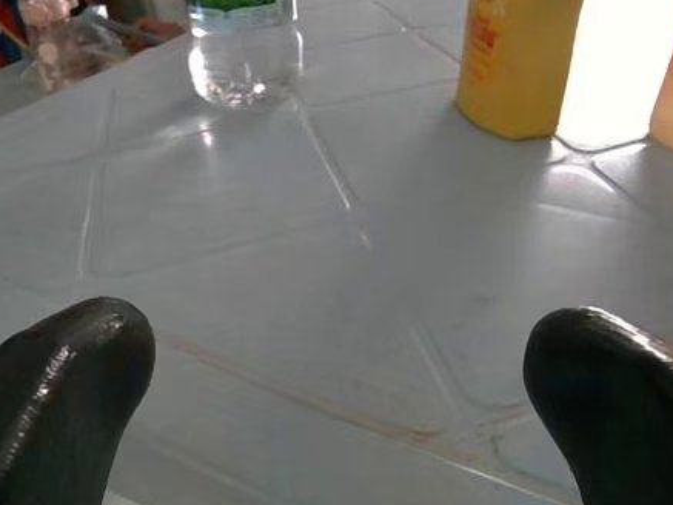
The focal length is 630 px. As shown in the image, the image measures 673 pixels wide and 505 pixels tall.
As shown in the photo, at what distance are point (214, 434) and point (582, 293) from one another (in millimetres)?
128

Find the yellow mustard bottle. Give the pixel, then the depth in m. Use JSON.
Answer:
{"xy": [522, 25], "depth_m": 0.289}

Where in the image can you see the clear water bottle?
(242, 3)

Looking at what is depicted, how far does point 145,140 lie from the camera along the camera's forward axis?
325 millimetres

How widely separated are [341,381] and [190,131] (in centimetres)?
19.9

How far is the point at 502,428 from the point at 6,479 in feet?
0.443

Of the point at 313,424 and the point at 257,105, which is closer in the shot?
the point at 313,424

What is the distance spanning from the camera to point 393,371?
185 mm

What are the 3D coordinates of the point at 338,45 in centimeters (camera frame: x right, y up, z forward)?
(0.0, 14.2, 44.5)

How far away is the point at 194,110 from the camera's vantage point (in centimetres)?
35.8

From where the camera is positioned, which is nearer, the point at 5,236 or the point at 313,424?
the point at 313,424

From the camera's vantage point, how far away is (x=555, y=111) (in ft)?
1.011

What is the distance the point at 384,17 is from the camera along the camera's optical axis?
501 millimetres

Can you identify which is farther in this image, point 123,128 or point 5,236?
point 123,128

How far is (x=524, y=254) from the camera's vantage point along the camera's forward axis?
23.3 centimetres

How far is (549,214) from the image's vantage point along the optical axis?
0.837 ft

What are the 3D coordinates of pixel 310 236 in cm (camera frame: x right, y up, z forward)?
(-1.1, 0.6, 24.5)

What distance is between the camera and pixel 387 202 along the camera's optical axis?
0.266 meters

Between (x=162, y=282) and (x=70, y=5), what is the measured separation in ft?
3.257
